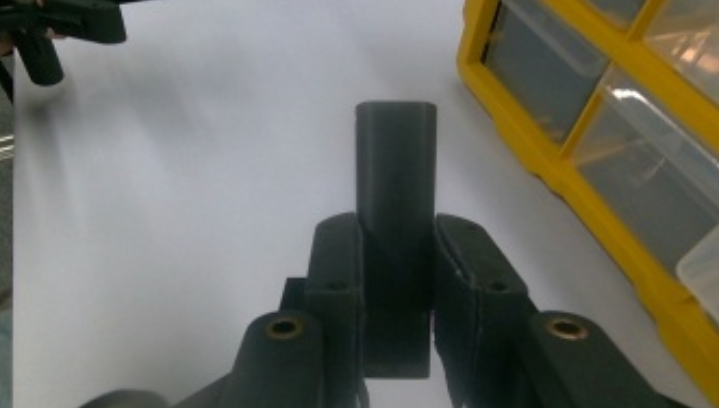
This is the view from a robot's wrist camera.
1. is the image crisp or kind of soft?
kind of soft and a bit grainy
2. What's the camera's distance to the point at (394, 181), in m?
around 0.094 m
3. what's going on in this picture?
a dark gripper is holding a dark, smooth upright piece over a white surface, with a yellow-framed case with clear panels on the right and another dark device at the top left.
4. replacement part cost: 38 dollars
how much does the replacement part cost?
the replacement part costs 38 dollars.
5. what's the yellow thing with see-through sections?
a compartment case or organizer
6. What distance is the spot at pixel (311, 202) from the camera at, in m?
around 0.336 m
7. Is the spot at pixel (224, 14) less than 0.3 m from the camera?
no
